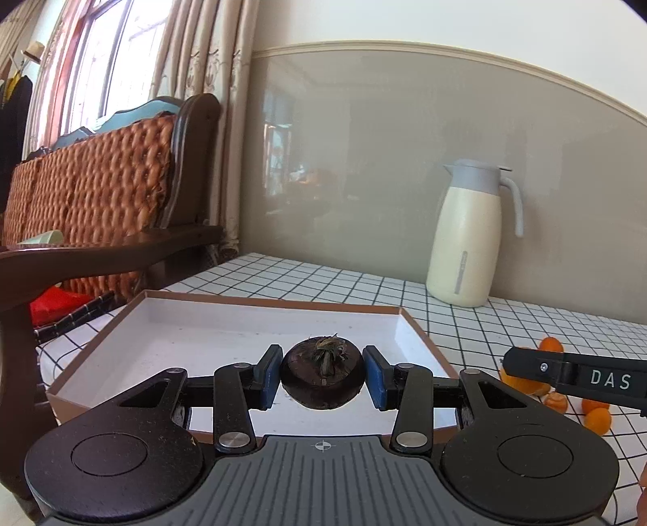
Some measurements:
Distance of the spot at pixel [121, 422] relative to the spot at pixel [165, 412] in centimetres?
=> 1.3
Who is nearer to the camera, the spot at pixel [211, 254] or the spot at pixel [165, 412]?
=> spot at pixel [165, 412]
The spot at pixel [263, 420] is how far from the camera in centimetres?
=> 23.0
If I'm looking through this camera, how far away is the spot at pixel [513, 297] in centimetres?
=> 60.8
